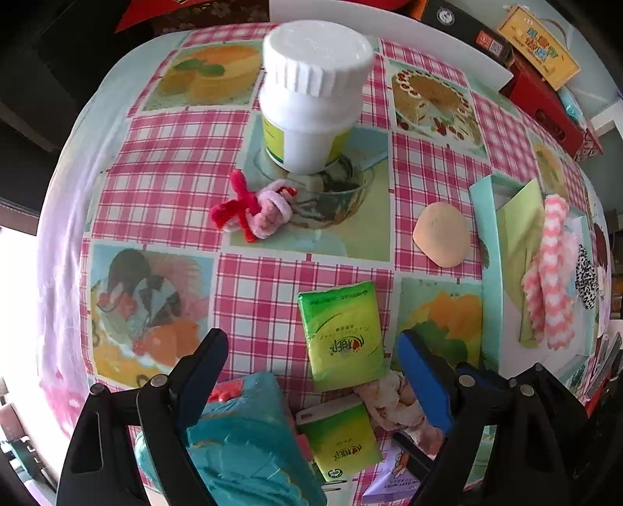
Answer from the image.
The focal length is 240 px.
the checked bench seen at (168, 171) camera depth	15.2 cm
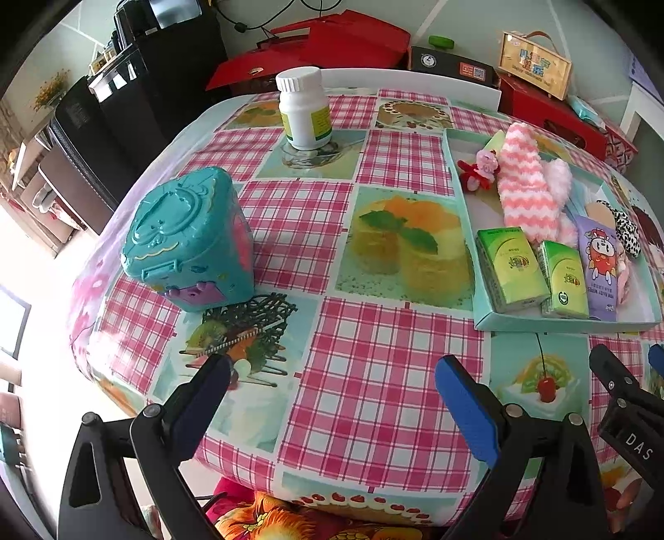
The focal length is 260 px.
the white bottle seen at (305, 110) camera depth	23.1 cm
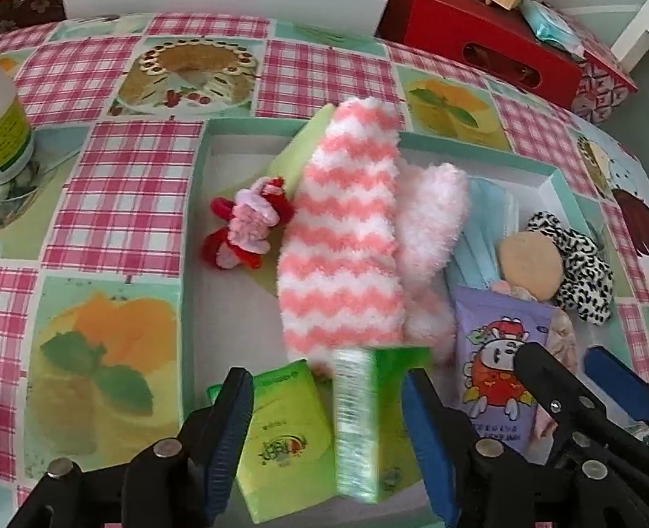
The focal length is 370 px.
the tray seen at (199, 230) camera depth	19.2 cm
